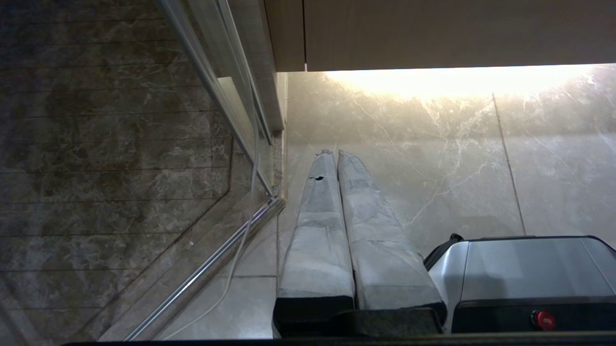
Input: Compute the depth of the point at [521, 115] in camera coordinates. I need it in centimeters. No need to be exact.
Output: 83 centimeters
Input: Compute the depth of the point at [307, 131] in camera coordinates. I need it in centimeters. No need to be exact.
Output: 84 centimeters
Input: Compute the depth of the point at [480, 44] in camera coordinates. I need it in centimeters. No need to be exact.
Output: 57 centimeters
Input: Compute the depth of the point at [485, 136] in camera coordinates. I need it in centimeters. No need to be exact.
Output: 82 centimeters
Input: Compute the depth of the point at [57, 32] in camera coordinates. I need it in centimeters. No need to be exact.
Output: 91 centimeters
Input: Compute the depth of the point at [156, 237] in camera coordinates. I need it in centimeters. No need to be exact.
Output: 71 centimeters
